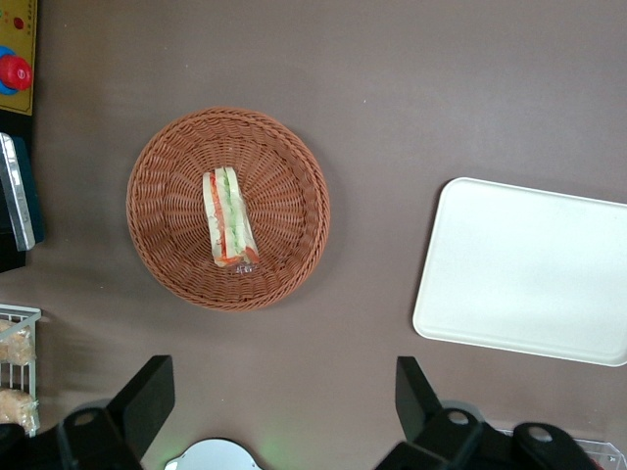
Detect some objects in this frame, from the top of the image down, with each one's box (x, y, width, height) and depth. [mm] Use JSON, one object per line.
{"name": "brown wicker basket", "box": [126, 108, 204, 203], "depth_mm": 571}
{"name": "wrapped sandwich", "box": [203, 167, 56, 104], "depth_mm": 491}
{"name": "white rectangular tray", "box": [413, 178, 214, 188], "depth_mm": 602}
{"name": "white wire rack", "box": [0, 304, 41, 96], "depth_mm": 651}

